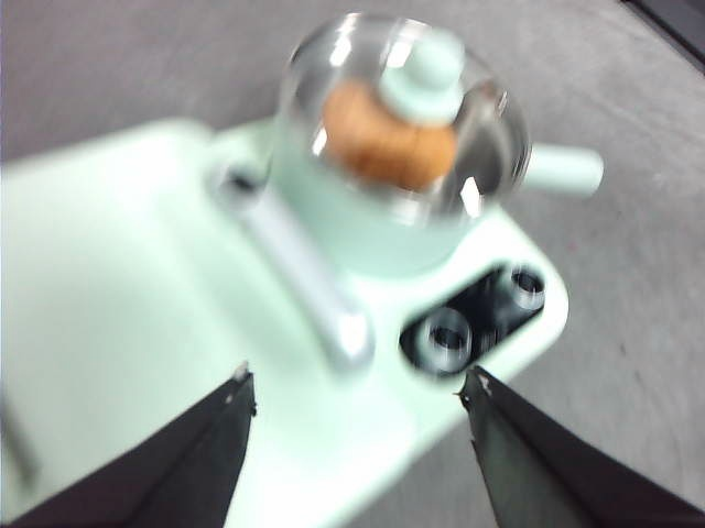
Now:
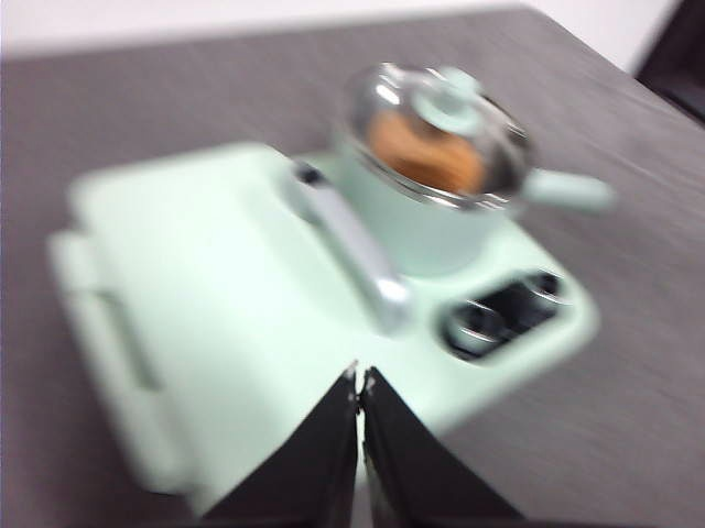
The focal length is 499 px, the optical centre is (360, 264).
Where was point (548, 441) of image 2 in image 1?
hidden
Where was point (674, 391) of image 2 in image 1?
[649, 373]
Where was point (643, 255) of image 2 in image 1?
[618, 215]
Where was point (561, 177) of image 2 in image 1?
[545, 150]
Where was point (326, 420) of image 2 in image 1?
on the gripper
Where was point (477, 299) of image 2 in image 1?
[449, 302]
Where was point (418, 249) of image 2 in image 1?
[380, 257]
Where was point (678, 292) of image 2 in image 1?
[652, 255]
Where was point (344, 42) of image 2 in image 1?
out of view
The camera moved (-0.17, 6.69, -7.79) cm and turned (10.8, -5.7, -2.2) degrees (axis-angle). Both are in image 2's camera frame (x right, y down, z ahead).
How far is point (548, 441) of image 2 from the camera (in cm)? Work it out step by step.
In image 1: hidden, so can't triangulate
Depth ≈ 40.6 cm
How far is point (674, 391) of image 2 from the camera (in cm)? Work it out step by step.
In image 1: (649, 373)
Lens distortion: small
With the camera's turn undone = (649, 373) rotated by (-10.8, 5.7, 2.2) degrees = (736, 503)
Shift in y = 503 − 391 = 112 px
Pixels from centre = 503 − 264 = 239 px
Depth = (focal length × move down − pixels from centre × move ahead) / shift = (499 × 6.69 − 239 × (-7.79)) / 112 = (3338.31 − (-1861.81)) / 112 = 5200.12 / 112 = 46.4 cm
